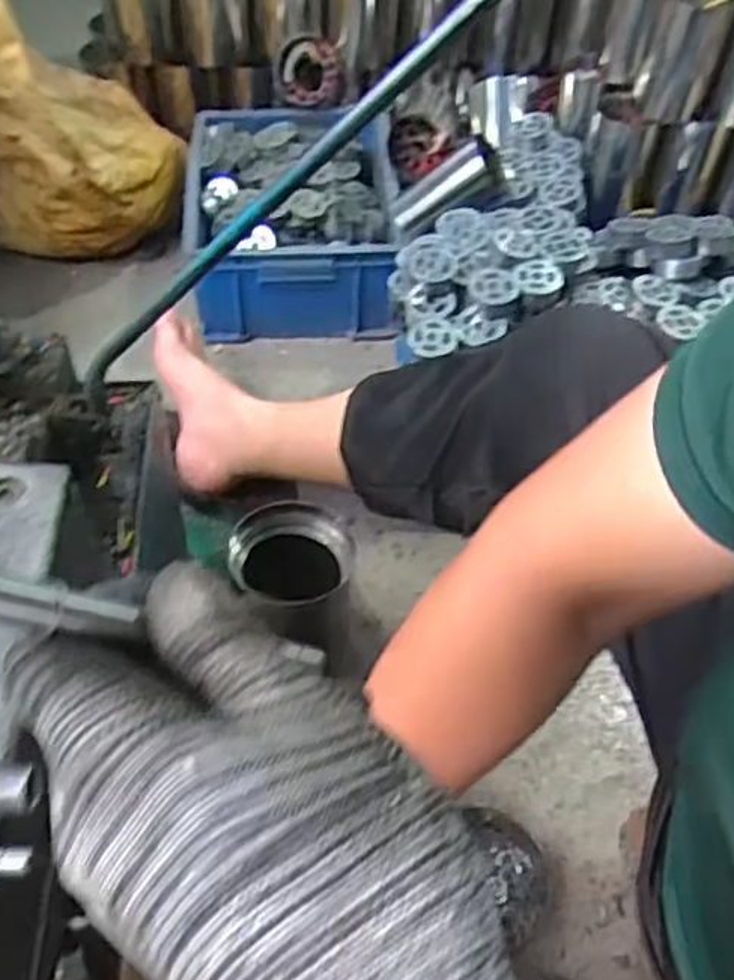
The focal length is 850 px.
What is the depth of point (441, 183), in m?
1.087
